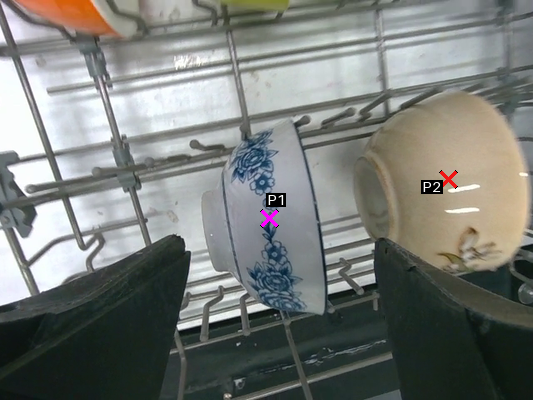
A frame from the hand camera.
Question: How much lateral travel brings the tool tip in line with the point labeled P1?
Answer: left 0.5cm

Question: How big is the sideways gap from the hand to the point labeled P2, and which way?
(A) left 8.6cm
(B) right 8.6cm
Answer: (B)

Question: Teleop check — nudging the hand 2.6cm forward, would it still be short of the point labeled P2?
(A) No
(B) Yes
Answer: (B)

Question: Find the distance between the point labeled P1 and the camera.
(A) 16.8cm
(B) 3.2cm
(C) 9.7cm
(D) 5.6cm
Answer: (A)

